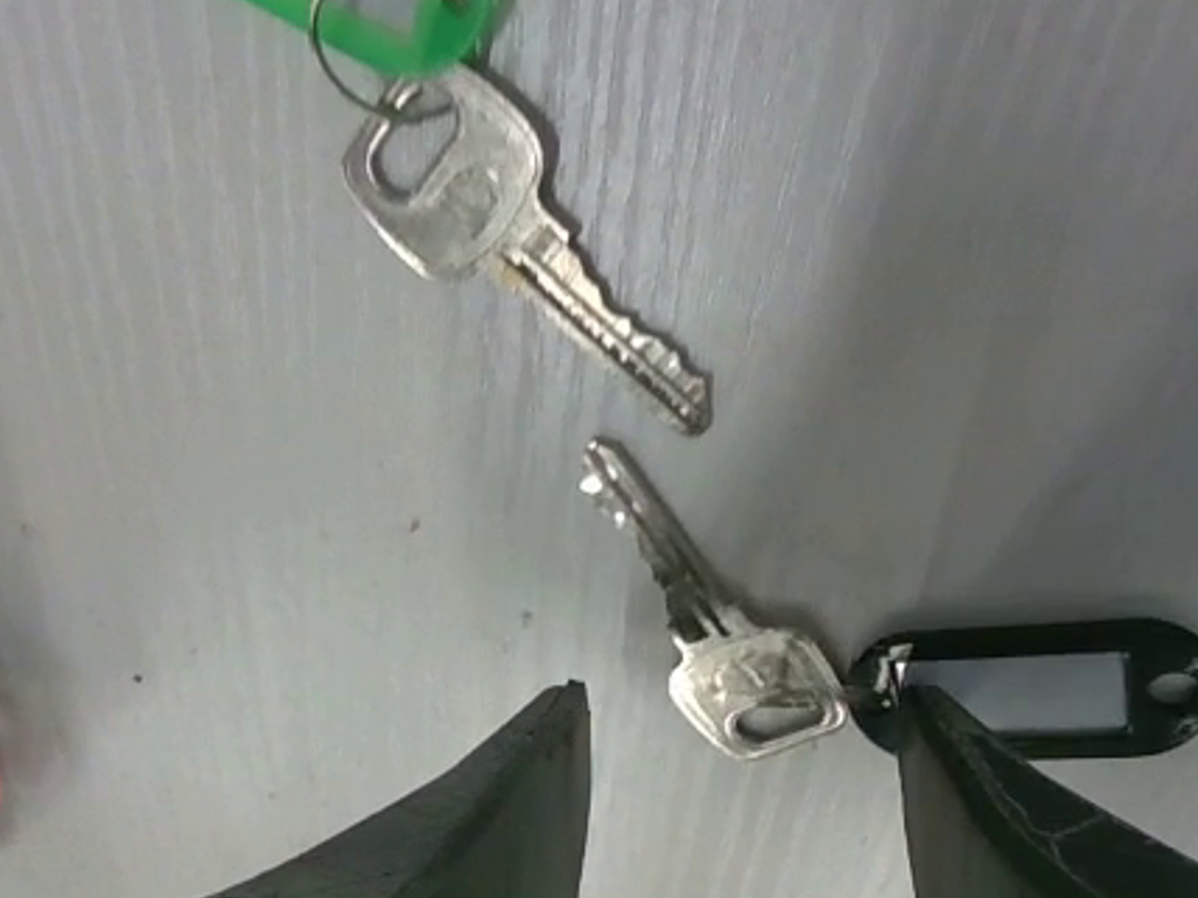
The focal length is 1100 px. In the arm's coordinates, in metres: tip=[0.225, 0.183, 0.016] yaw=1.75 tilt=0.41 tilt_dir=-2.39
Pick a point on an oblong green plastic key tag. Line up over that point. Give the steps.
Oblong green plastic key tag: pixel (396, 20)
Where the gripper would land: (756, 677)
Error right in the picture ≈ -0.040 m
Error up in the picture ≈ 0.082 m
Picture right, in the arm's axes = (cos(yaw), sin(yaw)) = (cos(1.75), sin(1.75)) = (-0.178, 0.984)
Picture up, in the arm's axes = (-sin(yaw), cos(yaw)) = (-0.984, -0.178)
Move = error right × picture right + error up × picture up = -0.040 × (-0.178, 0.984) + 0.082 × (-0.984, -0.178) = (-0.074, -0.054) m
Goal = tip + move = (0.225, 0.183) + (-0.074, -0.054) = (0.151, 0.129) m
Distance to move = √((-0.074)² + (-0.054)²) = 0.092 m
Lined up already (within 0.02 m)? 0.092 ≥ 0.02, so no
